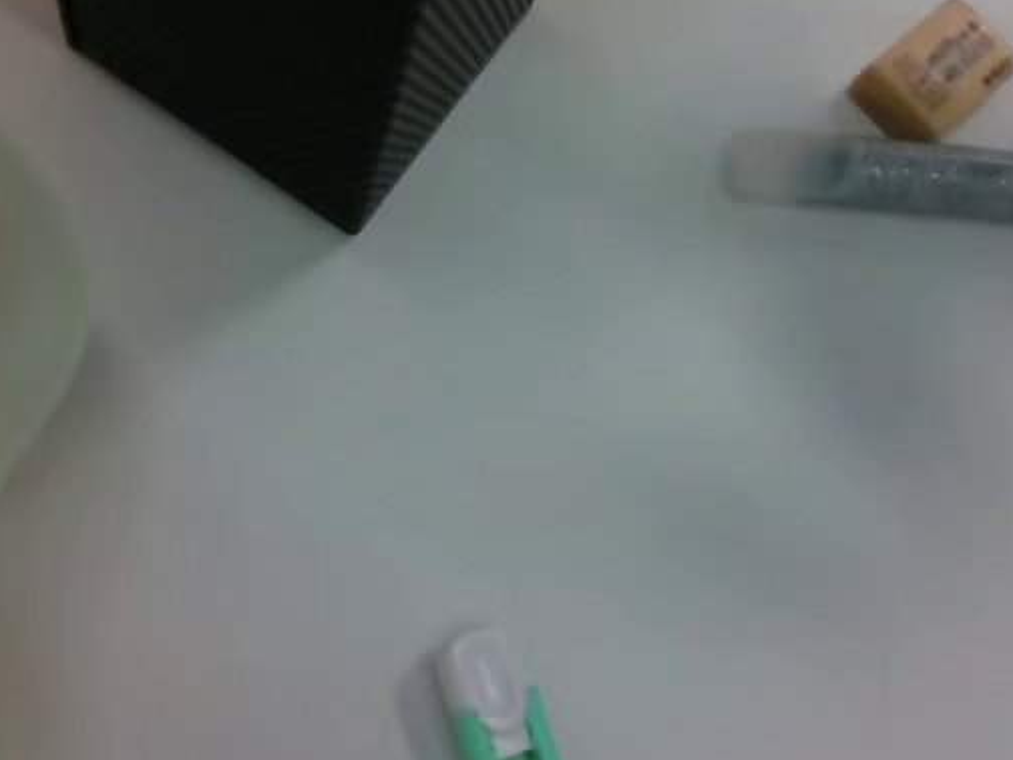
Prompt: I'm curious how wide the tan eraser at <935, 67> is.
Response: 2.3 cm or so.

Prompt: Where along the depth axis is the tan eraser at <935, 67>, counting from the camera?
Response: It's about 27.9 cm away.

